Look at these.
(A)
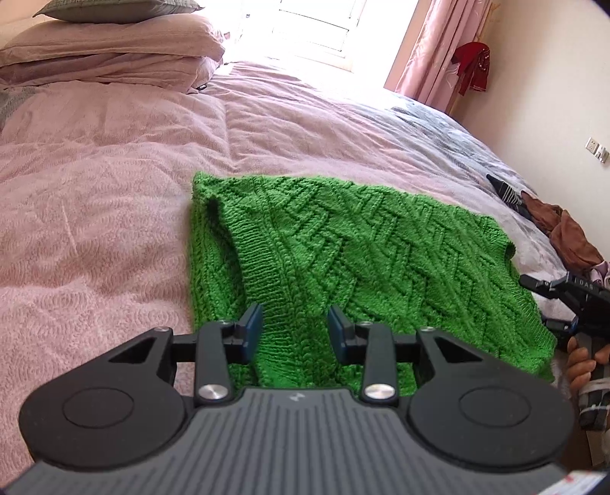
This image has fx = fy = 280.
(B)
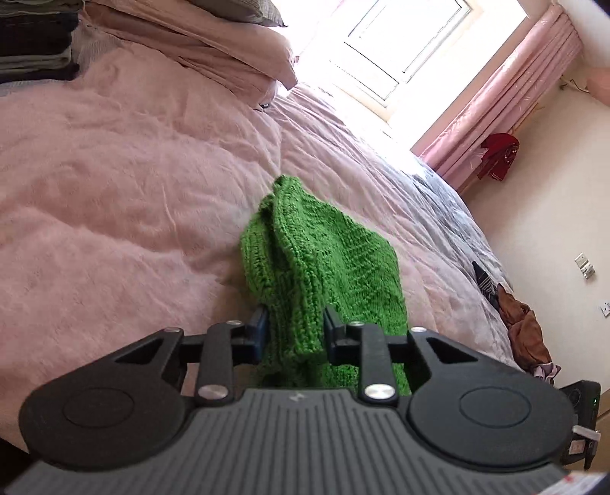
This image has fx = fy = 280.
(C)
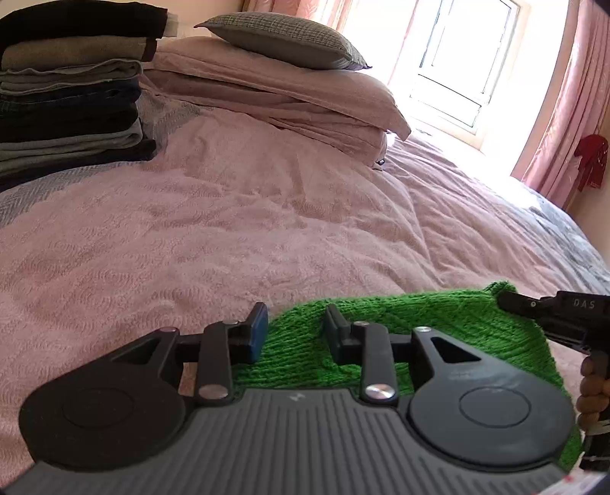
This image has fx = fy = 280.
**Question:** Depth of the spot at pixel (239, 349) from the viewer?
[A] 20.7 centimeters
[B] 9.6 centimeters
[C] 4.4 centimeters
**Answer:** [B]

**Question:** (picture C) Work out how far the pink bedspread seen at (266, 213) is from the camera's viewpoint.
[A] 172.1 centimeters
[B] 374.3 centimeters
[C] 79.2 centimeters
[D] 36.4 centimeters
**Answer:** [D]

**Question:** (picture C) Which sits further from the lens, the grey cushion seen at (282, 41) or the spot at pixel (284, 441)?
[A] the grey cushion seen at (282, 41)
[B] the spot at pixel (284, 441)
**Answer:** [A]

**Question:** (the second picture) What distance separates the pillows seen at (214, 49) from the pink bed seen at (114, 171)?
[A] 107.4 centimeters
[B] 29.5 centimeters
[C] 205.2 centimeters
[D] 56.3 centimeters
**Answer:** [D]

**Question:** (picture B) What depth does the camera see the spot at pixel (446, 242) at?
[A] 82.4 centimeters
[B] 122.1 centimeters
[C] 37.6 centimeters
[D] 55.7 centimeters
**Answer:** [A]

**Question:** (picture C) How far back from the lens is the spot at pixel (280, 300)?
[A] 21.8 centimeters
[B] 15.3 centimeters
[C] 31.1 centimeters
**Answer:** [A]

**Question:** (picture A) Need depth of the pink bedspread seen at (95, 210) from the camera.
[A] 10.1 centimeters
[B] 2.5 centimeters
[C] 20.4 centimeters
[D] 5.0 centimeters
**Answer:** [C]

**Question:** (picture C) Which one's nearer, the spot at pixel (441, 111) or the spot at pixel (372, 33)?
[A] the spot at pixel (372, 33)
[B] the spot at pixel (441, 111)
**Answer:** [A]

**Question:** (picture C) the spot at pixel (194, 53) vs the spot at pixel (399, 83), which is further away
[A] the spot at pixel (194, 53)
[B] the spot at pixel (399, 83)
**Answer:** [B]

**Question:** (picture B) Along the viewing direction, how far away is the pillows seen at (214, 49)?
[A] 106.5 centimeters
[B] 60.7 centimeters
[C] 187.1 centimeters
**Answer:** [B]

